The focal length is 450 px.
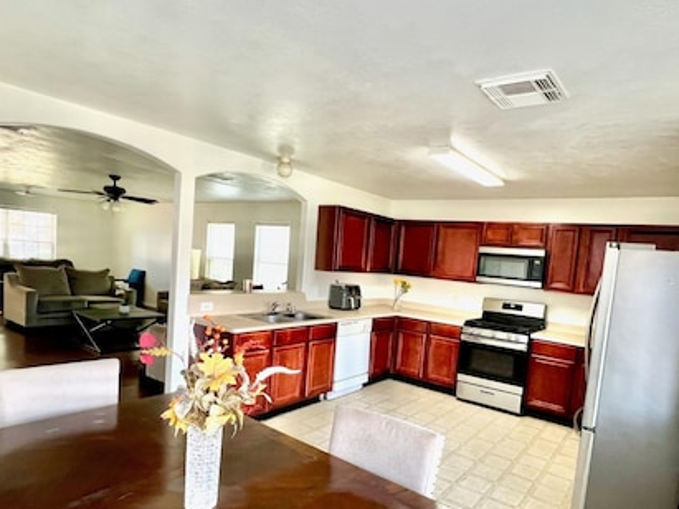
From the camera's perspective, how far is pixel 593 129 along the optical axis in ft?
8.15

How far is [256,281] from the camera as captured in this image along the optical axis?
8.58 m

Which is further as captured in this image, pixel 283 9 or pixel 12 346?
pixel 12 346

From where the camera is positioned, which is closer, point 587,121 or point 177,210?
point 587,121

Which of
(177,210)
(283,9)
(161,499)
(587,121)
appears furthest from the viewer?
(177,210)

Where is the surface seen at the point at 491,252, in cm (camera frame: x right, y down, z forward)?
(172, -1, 488)

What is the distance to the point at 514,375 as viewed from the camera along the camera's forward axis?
4.23 m

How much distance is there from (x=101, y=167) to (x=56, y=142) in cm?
116

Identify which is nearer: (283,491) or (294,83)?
(283,491)

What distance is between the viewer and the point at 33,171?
6.31 m

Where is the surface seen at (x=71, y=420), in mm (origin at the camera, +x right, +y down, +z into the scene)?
(-1032, 656, 1792)

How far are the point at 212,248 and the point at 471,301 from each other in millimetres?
5792

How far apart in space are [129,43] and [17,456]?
5.38 feet

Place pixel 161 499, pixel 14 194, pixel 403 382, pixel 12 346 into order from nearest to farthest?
1. pixel 161 499
2. pixel 403 382
3. pixel 12 346
4. pixel 14 194

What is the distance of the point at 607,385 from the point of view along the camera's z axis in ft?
7.41

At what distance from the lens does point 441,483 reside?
2807mm

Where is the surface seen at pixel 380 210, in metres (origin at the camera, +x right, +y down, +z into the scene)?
(0.56, -0.54, 5.81)

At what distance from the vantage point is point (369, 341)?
493cm

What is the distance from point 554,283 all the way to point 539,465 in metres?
1.99

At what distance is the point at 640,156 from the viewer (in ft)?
9.50

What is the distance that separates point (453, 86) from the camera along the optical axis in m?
2.11

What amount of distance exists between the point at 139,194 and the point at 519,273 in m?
6.40

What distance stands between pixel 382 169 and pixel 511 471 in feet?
8.93
